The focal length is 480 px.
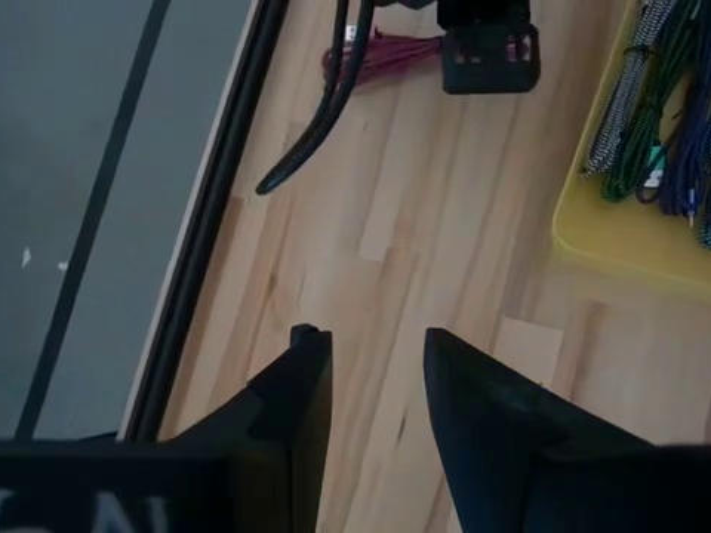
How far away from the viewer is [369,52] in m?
0.407

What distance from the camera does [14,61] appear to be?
1.750 meters

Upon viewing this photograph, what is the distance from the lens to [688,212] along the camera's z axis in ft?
1.043

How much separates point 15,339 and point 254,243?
154.6 cm

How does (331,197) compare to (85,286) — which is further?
(85,286)

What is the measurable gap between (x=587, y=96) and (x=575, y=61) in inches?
1.20

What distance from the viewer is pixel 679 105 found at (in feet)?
1.109

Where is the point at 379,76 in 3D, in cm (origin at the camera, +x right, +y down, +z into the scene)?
(2.0, -16.2, 40.9)

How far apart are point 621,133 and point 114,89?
167.5cm

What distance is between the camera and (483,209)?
1.208 ft

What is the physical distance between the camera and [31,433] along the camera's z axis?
146.2 cm

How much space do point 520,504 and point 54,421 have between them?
68.59 inches

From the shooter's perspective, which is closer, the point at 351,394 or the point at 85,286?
the point at 351,394

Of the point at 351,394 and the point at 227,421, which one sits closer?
the point at 227,421

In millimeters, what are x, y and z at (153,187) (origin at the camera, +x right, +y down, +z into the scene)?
(-631, -247, 1476)

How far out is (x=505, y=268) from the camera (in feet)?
1.172

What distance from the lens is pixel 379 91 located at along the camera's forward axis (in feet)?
1.339
